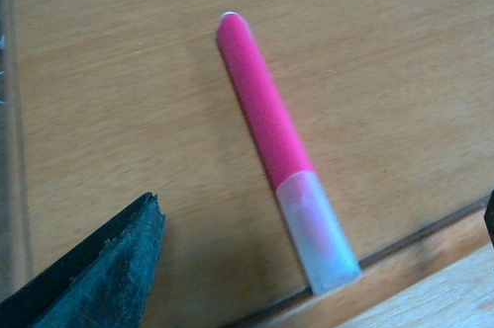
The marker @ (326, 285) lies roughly 27 mm from the fingertips.
